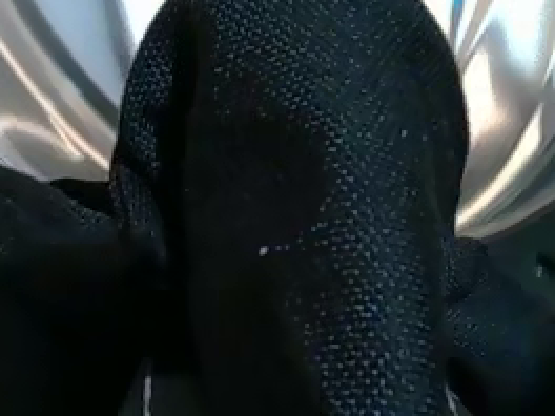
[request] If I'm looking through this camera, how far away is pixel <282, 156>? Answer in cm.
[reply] about 8.0 centimeters
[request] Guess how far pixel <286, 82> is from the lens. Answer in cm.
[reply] about 8.1 centimeters
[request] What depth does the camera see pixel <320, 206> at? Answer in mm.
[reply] about 79 millimeters
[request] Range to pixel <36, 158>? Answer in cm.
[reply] about 26.8 centimeters
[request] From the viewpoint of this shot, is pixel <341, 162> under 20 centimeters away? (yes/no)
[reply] yes
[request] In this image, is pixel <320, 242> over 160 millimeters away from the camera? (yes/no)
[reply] no
